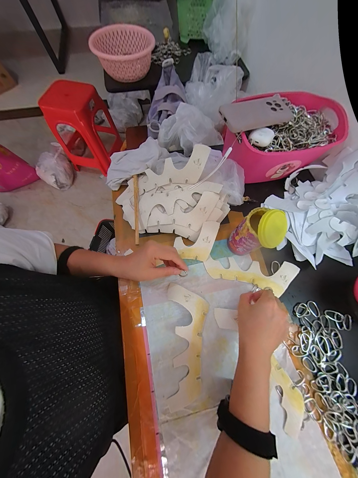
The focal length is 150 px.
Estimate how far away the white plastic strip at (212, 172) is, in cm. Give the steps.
Edge pixels: (189, 190), (232, 148)
Physical size ≈ 14.3 cm
Apparent size = √((232 − 189)² + (190 − 148)²) = 60 px
Distance = focal length × physical size ÷ apparent size = 150 × 14.3 ÷ 60 = 35.8 cm
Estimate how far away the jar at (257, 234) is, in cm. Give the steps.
Edge pixels: (231, 233), (286, 232)
Physical size ≈ 11.4 cm
Apparent size = √((286 − 231)² + (233 − 232)²) = 55 px
Distance = focal length × physical size ÷ apparent size = 150 × 11.4 ÷ 55 = 31.1 cm
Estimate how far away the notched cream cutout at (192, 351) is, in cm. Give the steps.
Edge pixels: (175, 283), (175, 412)
Physical size ≈ 25.6 cm
Apparent size = 412 − 283 = 129 px
Distance = focal length × physical size ÷ apparent size = 150 × 25.6 ÷ 129 = 29.8 cm
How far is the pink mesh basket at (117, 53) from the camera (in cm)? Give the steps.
Edge pixels: (88, 45), (155, 45)
Physical size ≈ 25.5 cm
Apparent size = 155 − 88 = 67 px
Distance = focal length × physical size ÷ apparent size = 150 × 25.5 ÷ 67 = 57.1 cm
